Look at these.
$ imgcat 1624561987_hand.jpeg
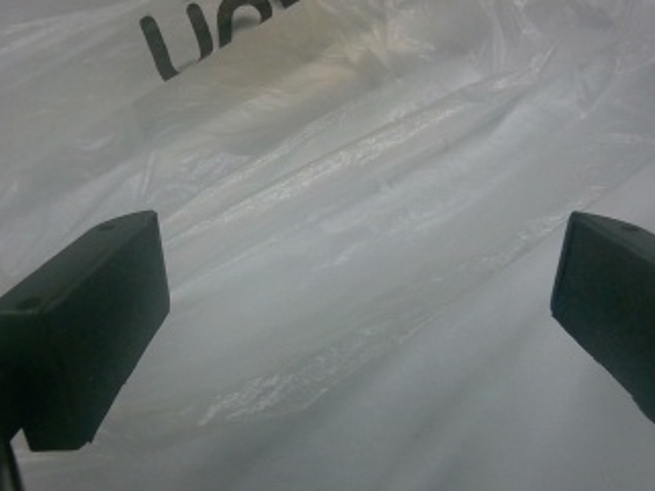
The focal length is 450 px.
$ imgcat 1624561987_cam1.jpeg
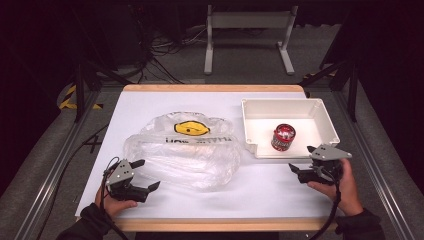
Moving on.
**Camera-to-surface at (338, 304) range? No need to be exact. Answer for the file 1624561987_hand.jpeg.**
Depth: 5 inches.

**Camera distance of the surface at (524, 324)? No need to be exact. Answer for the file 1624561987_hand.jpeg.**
Estimated at 5 inches.

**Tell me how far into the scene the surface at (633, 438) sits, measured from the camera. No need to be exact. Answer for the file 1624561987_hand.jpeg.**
About 4 inches from the camera.

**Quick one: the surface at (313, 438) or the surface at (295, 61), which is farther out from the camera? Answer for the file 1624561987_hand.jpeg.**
The more distant is the surface at (295, 61).

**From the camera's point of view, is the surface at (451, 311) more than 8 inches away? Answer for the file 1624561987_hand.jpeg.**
No

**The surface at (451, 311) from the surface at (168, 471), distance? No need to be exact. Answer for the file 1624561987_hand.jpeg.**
Around 4 inches.

